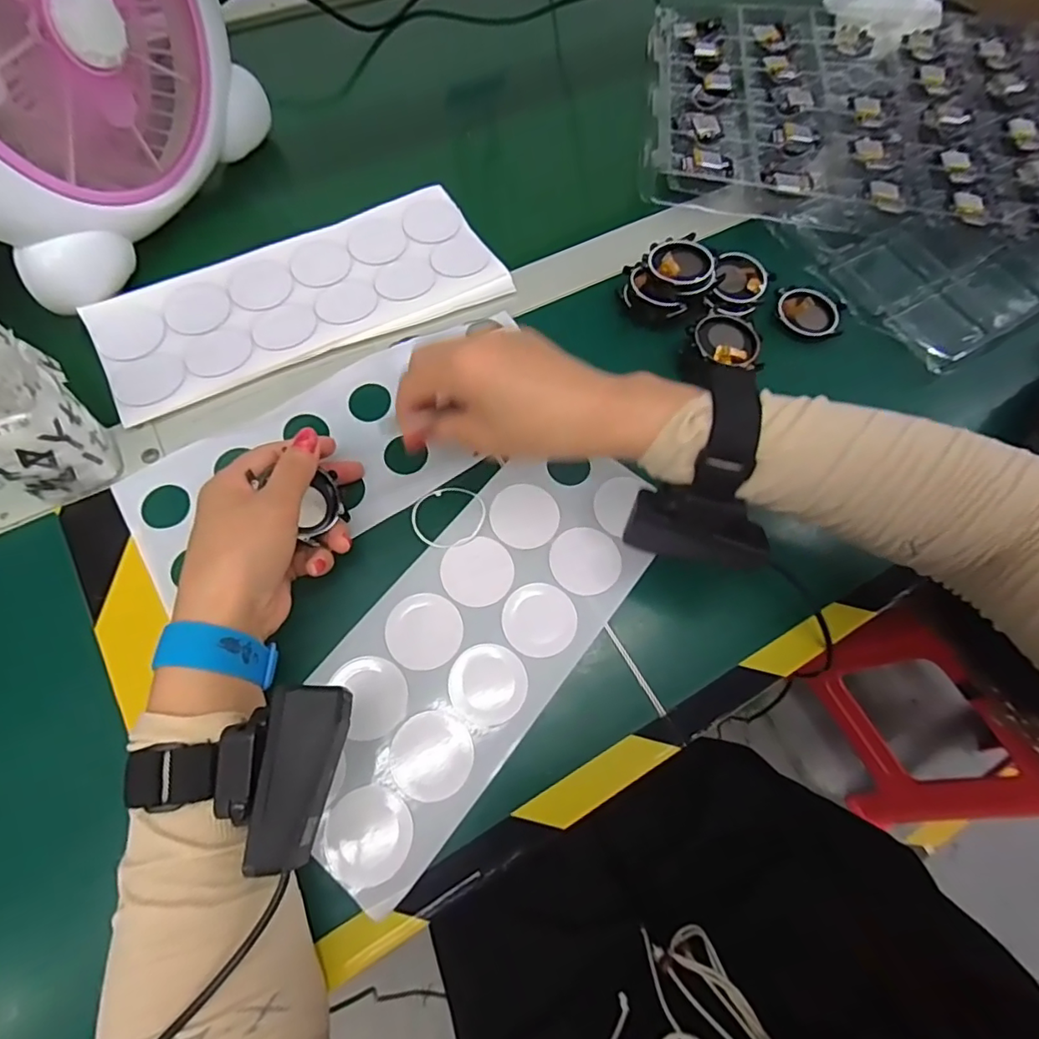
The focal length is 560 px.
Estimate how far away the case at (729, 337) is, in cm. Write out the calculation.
Endpoints: (689, 341), (761, 341)
Physical size: about 4.9 cm
Size in pixels = 761 - 689 = 72 px
Distance from the camera = focal length * physical size / size in pixels = 560 * 4.9 / 72 = 38.1 cm
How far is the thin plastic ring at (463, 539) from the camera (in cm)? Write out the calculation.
Endpoints: (410, 517), (486, 517)
Physical size: about 4.7 cm
Size in pixels = 486 - 410 = 76 px
Distance from the camera = focal length * physical size / size in pixels = 560 * 4.7 / 76 = 34.6 cm
